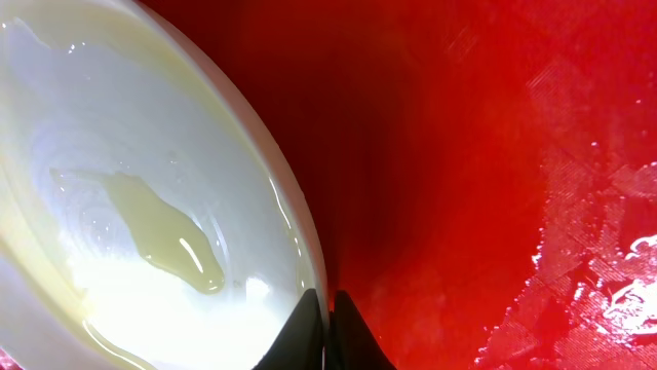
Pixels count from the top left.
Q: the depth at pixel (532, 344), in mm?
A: Depth: 89 mm.
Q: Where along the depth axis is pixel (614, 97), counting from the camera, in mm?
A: The camera is 64 mm from pixel (614, 97).
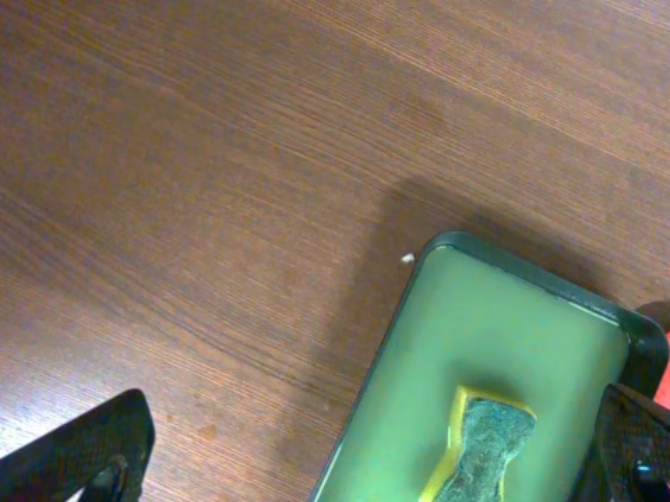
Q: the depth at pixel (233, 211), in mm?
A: Depth: 362 mm.
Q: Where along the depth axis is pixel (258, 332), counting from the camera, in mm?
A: The camera is 352 mm from pixel (258, 332).
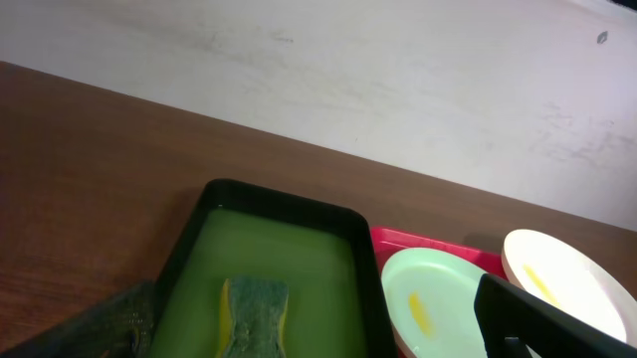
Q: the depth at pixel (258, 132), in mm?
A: Depth: 597 mm.
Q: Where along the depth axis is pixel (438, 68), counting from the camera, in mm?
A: The camera is 569 mm from pixel (438, 68).
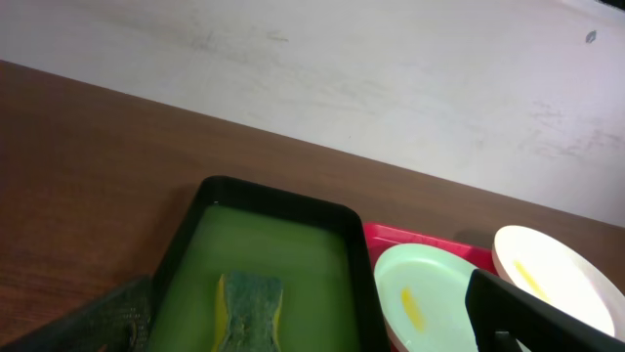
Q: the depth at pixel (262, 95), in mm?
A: Depth: 585 mm.
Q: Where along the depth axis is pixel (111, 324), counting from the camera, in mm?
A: The camera is 75 mm from pixel (111, 324).
